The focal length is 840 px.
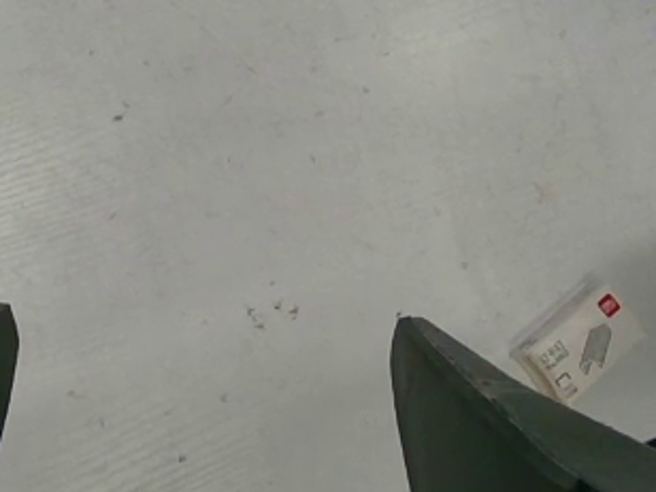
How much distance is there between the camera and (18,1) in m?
0.321

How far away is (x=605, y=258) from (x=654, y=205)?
0.038 metres

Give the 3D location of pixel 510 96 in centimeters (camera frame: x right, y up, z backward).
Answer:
(8.2, 6.8, -39.4)

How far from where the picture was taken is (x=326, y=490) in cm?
35.1

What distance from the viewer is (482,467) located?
9.8cm

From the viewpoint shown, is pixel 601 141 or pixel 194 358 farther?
pixel 601 141

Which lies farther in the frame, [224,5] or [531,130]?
[531,130]

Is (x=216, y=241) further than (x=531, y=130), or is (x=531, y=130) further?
(x=531, y=130)

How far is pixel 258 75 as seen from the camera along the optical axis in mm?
353

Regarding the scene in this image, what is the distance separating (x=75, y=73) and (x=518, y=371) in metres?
0.231

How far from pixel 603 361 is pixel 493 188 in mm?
89

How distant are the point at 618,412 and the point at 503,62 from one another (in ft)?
0.553

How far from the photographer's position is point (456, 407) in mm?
108

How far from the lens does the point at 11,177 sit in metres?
0.316

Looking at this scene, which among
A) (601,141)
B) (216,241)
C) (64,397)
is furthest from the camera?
(601,141)

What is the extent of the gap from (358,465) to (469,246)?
0.107 meters

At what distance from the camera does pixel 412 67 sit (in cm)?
37.8

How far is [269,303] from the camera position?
1.142ft

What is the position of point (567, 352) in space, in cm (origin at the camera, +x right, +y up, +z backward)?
(10.2, -4.6, -37.5)

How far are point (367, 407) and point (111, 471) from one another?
10.9cm

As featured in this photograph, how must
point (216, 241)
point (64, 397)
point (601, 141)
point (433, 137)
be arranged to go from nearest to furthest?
point (64, 397), point (216, 241), point (433, 137), point (601, 141)

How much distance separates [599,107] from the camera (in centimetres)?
41.0

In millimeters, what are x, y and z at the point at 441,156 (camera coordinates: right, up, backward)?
(49, 40, -380)
